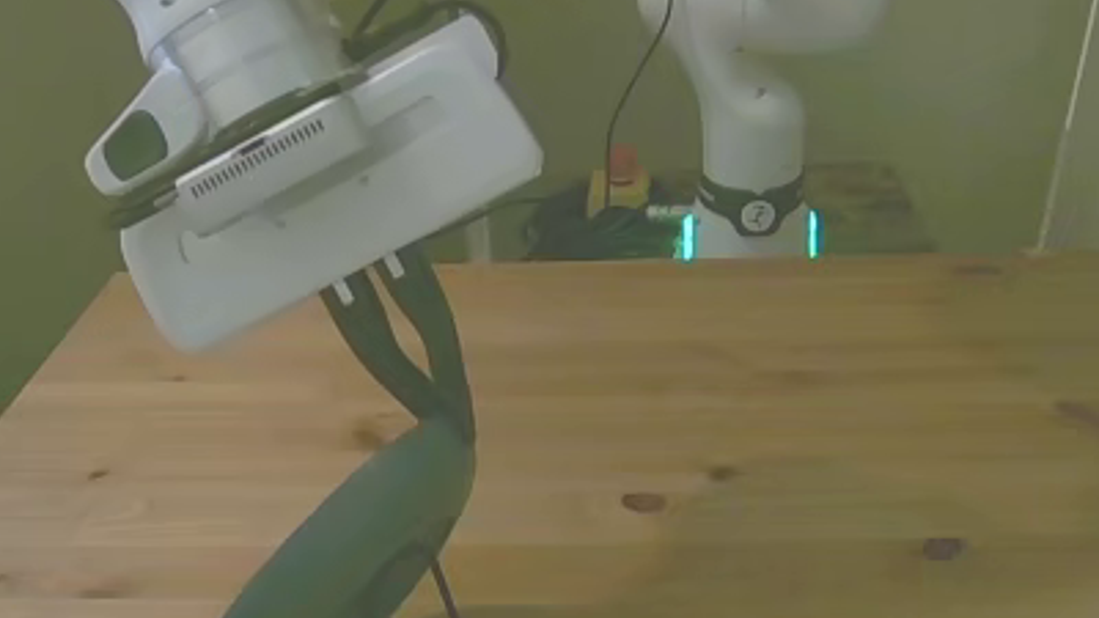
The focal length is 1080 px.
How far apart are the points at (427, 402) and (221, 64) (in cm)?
17.7
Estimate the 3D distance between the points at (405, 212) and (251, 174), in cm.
7.2
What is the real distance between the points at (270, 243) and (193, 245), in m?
0.036
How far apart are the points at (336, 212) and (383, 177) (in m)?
0.027
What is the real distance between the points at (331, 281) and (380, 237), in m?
0.034
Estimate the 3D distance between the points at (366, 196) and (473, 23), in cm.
9.3
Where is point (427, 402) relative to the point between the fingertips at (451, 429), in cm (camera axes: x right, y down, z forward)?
-1.0, -1.4, -1.2
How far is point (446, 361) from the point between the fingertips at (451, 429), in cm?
3.8
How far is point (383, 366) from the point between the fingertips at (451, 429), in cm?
4.7
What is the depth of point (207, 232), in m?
0.501
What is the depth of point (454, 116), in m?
0.486
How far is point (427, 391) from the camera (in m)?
0.527
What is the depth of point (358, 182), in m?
0.492
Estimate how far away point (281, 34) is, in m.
0.465
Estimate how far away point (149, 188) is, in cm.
48.6
